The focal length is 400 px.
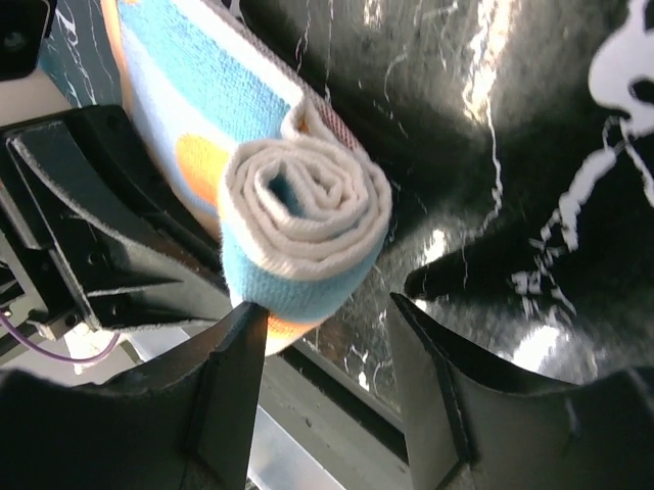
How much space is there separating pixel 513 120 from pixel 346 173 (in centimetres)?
4.5

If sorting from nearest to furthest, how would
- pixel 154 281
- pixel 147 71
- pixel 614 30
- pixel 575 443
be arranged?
pixel 575 443
pixel 614 30
pixel 147 71
pixel 154 281

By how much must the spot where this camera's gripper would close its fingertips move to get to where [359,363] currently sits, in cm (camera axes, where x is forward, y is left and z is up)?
(5.5, -1.6, -3.9)

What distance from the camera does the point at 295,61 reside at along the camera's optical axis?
12.7cm

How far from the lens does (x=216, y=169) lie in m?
0.164

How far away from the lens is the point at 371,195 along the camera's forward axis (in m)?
0.115

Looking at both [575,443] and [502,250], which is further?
[502,250]

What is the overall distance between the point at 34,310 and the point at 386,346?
171mm

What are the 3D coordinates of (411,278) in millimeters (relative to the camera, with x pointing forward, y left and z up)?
(143, -29, -10)

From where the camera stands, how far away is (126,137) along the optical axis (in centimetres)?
19.6

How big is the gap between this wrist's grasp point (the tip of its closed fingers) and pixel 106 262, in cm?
11.7

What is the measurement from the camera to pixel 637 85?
7.3cm

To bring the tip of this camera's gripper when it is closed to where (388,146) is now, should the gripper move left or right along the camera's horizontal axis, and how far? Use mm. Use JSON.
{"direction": "right", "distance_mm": 19}

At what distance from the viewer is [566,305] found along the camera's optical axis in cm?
10.7

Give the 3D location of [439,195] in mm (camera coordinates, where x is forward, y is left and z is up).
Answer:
(116, -32, 16)

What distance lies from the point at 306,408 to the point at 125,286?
0.536 ft

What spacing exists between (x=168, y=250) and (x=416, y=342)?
0.126m

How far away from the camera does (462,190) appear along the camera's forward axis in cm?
11.0

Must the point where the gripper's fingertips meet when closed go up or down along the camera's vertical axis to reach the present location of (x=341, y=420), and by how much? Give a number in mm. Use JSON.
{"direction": "down", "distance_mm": 91}

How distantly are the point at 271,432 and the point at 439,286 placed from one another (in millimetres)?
329

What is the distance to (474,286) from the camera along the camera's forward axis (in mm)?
125

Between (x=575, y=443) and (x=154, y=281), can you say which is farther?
(x=154, y=281)

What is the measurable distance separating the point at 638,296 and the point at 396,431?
170 millimetres

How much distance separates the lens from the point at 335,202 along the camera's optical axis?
0.369 ft

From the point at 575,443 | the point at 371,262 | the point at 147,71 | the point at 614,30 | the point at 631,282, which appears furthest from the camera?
the point at 147,71

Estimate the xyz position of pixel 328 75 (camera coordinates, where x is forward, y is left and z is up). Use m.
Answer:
(0.121, 0.001, 0.053)
